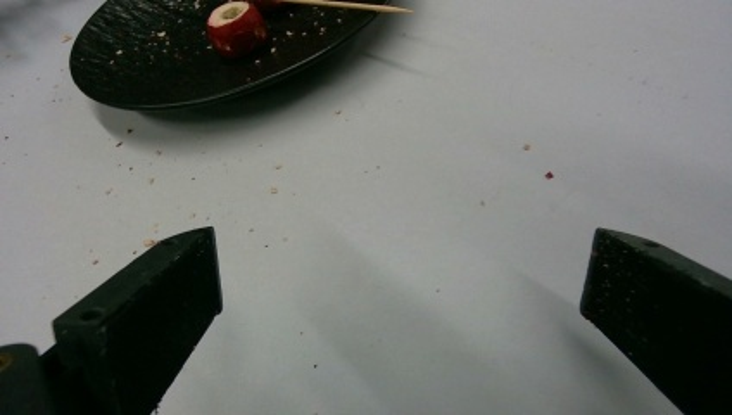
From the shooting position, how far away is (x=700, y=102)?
13.9 centimetres

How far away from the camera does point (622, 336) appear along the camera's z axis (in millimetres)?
77

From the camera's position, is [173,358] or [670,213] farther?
[670,213]

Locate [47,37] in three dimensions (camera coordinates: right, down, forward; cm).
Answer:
(-25.6, -13.7, 30.1)

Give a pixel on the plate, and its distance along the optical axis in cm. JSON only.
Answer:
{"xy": [147, 70], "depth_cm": 21.1}

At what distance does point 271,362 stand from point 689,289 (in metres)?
0.105

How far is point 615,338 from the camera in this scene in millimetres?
79

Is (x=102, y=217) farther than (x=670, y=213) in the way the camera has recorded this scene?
Yes

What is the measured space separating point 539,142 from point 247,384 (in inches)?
5.24

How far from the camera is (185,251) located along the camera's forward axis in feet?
0.250

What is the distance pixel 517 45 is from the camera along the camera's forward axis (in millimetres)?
179

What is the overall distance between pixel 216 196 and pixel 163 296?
10.0cm

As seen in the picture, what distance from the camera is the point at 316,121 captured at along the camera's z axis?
6.95 inches

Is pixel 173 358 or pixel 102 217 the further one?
pixel 102 217

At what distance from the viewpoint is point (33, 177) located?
0.196 m

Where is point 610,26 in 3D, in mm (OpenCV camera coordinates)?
(114, -84, 173)

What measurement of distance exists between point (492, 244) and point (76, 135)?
0.229 meters

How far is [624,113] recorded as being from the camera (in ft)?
0.470
